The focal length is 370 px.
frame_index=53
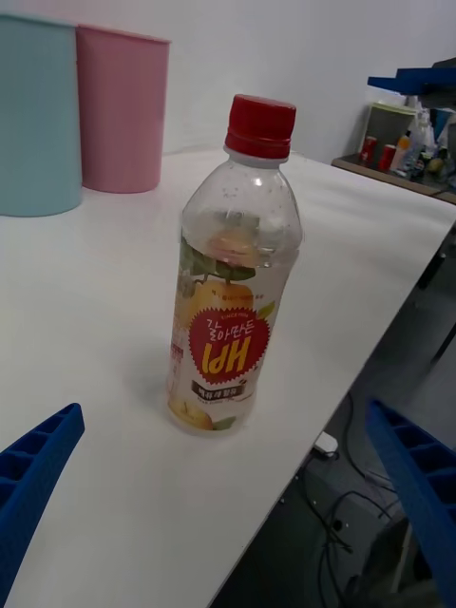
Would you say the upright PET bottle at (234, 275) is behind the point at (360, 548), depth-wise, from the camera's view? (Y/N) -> N
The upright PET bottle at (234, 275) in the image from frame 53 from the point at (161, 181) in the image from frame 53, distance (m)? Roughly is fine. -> It's about 0.57 metres.
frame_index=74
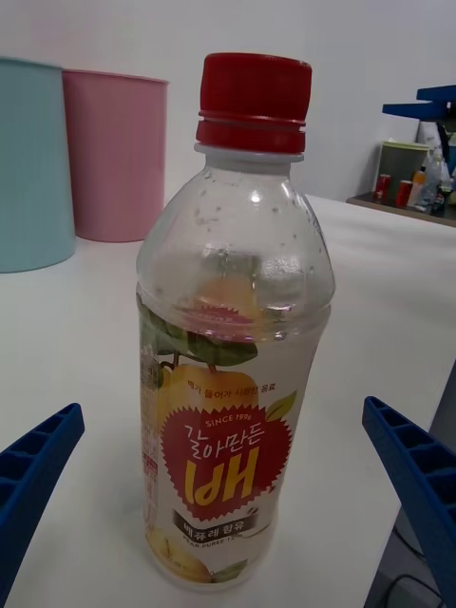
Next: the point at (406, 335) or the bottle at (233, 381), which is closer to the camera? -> The bottle at (233, 381), it seems.
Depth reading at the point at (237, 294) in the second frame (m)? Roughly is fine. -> Around 0.10 metres.
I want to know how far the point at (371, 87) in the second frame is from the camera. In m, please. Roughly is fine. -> The camera is 1.35 metres from the point at (371, 87) in the second frame.
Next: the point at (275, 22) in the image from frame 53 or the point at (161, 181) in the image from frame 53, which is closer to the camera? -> The point at (161, 181) in the image from frame 53 is the nearer one.
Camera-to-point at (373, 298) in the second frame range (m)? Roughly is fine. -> Estimated at 0.46 metres.
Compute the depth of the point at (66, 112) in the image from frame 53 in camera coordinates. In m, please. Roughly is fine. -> About 0.47 metres from the camera.
